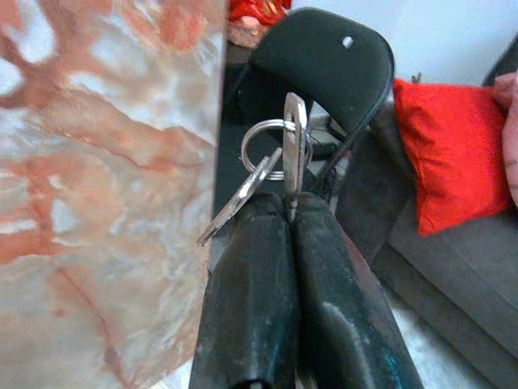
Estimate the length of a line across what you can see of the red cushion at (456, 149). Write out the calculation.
Actual size ~ 30.9 cm
Endpoints: (444, 85), (470, 218)
Apparent size = sqrt((470 - 444)**2 + (218 - 85)**2) = 136 px
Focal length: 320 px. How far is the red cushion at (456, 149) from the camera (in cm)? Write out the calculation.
Distance from the camera = focal length * actual size / apparent size = 320 * 30.9 / 136 = 72.7 cm
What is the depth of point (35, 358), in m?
0.340
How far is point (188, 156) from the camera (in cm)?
32.9
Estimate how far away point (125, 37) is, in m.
0.228
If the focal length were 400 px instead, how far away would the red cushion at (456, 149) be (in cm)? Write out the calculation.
Distance from the camera = focal length * actual size / apparent size = 400 * 30.9 / 136 = 90.9 cm
